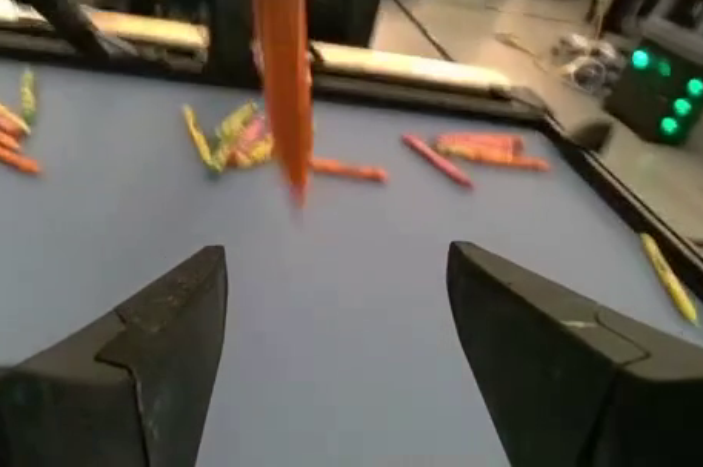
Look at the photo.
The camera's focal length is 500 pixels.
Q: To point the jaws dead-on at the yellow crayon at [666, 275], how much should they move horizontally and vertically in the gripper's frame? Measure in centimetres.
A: Right: 27.6 cm / down: 14.0 cm.
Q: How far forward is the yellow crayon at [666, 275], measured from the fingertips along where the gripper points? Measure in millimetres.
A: 236 mm.
